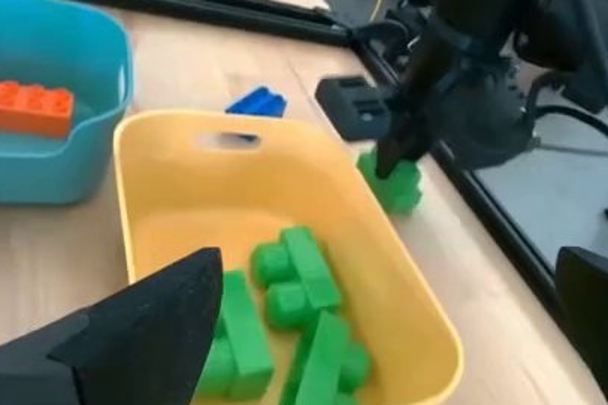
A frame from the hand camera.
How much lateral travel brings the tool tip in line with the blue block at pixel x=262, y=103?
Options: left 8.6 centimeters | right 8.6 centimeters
left 8.6 centimeters
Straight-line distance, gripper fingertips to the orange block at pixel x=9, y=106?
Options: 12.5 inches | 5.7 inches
12.5 inches
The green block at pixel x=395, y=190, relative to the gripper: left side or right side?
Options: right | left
right
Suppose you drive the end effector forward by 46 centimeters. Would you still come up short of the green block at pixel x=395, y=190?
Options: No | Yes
No
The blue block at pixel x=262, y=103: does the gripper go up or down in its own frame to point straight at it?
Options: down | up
down
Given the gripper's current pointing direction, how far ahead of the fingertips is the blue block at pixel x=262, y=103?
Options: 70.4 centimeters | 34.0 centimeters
34.0 centimeters
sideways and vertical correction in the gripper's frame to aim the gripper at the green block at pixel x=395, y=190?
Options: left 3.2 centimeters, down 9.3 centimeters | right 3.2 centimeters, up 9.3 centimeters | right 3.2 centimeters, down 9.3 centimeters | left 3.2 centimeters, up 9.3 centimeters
right 3.2 centimeters, down 9.3 centimeters
